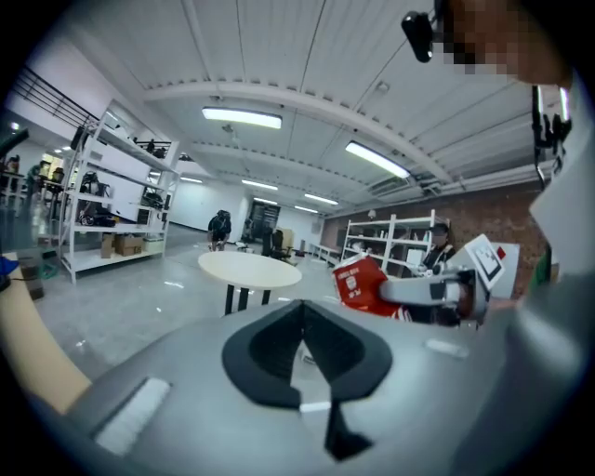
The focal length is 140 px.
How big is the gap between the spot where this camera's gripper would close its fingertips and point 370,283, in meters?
0.09

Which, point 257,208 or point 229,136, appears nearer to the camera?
point 229,136

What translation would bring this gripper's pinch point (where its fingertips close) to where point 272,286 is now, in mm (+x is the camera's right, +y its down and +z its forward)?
(-174, 303, 765)

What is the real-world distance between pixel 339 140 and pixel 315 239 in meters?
4.07

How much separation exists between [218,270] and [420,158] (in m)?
2.85

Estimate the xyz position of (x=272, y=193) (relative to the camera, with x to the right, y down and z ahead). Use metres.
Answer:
(-0.889, -1.355, 4.764)

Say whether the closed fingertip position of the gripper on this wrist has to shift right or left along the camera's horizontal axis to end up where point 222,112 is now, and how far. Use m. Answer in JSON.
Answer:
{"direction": "left", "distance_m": 0.984}

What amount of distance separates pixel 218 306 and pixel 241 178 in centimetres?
402.7

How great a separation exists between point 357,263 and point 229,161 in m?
4.44

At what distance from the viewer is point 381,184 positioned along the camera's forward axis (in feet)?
9.83

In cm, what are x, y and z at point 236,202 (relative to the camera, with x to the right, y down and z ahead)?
(-214.0, -105.3, 458.3)

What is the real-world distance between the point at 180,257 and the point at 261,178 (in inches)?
131.34

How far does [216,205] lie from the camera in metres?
4.45

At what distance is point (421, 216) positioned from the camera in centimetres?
244.0

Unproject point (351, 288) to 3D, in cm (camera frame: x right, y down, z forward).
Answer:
(6.3, 6.6, 15.1)

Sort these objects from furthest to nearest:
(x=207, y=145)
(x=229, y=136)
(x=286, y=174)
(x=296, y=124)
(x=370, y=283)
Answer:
(x=286, y=174), (x=207, y=145), (x=229, y=136), (x=296, y=124), (x=370, y=283)

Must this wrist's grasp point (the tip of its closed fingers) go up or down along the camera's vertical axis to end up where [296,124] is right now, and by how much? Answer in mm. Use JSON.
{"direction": "up", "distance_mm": 1755}

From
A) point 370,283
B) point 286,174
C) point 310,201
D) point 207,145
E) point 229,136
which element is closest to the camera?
point 370,283

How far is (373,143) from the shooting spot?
1872 millimetres

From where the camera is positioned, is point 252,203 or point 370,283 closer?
point 370,283

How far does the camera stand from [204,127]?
2102 mm

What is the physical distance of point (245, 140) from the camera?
2.52m

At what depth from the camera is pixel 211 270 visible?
2.879ft

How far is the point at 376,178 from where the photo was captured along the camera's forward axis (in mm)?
2968

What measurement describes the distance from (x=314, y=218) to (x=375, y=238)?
2.92 metres

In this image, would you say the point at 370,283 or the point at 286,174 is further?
the point at 286,174

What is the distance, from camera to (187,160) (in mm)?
3899
